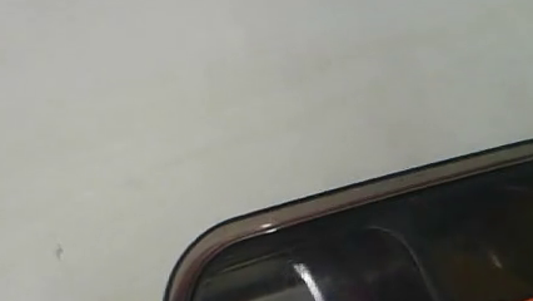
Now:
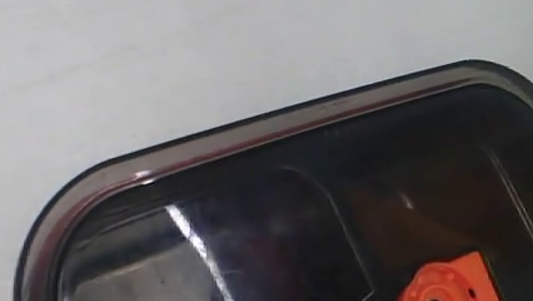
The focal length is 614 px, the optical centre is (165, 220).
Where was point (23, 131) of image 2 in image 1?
[165, 195]
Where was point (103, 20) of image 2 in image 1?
[229, 108]
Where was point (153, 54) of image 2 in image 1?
[269, 133]
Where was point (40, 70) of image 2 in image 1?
[180, 149]
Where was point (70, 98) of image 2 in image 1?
[202, 169]
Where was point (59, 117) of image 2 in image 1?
[193, 184]
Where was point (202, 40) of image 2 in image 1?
[311, 121]
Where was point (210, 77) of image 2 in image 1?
[318, 150]
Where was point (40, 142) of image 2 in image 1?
[178, 204]
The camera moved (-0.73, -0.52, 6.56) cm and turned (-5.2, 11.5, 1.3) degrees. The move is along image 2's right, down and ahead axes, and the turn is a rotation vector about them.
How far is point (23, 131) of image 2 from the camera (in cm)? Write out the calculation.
Same point in image 1: (165, 195)
Lens distortion: small
Without the rotation = (165, 195) rotated by (5.2, -11.5, -1.3) degrees = (38, 139)
Disparity in x = 38 - 23 = 15 px
Pixels from centre = 38 - 165 = -127 px
Depth = (focal length * move right - pixels from centre * move ahead) / disparity = (614 * (-0.73) - (-127) * 6.56) / 15 = (-448.22 - (-833.12)) / 15 = 384.9 / 15 = 25.7 cm
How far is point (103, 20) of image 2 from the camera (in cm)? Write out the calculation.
Same point in image 1: (229, 108)
Lens distortion: small
Without the rotation = (229, 108) rotated by (5.2, -11.5, -1.3) degrees = (102, 49)
Disparity in y = 49 - 20 = 29 px
Pixels from centre = 49 - 220 = -171 px
Depth = (focal length * move down - pixels from centre * move ahead) / disparity = (614 * (-0.52) - (-171) * 6.56) / 29 = (-319.28 - (-1121.76)) / 29 = 802.48 / 29 = 27.7 cm
